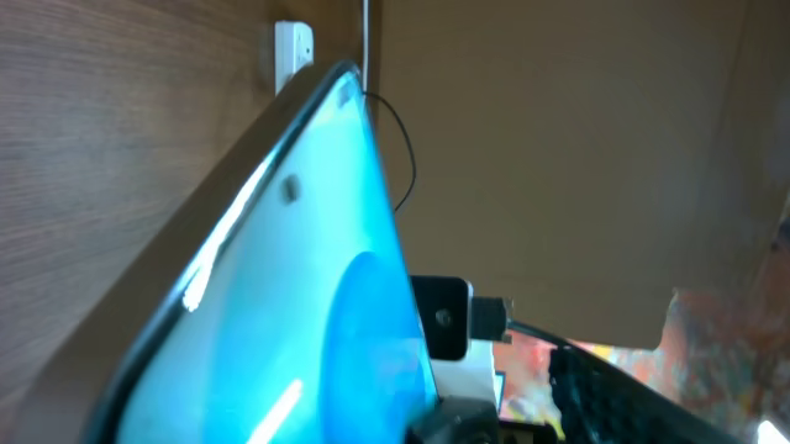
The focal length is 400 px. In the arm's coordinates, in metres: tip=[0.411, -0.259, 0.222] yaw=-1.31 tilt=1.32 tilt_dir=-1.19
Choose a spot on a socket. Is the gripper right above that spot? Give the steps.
Socket: pixel (291, 31)
Spot straight below the gripper: left of the picture
Gap right in the picture ≈ 0.365 m
Gap up in the picture ≈ 0.117 m
Picture right, in the arm's axes = (cos(yaw), sin(yaw)) = (cos(-1.31), sin(-1.31)) = (0.258, -0.966)
Picture up, in the arm's axes = (-sin(yaw), cos(yaw)) = (0.966, 0.258)
Move = gap right × picture right + gap up × picture up = 0.365 × (0.258, -0.966) + 0.117 × (0.966, 0.258) = (0.207, -0.322) m
New position = tip + move = (0.411, -0.259) + (0.207, -0.322) = (0.618, -0.581) m
Length of the move = √(0.207² + (-0.322)²) = 0.383 m
Lined up (within 0.02 m)? 0.383 ≥ 0.02, so no
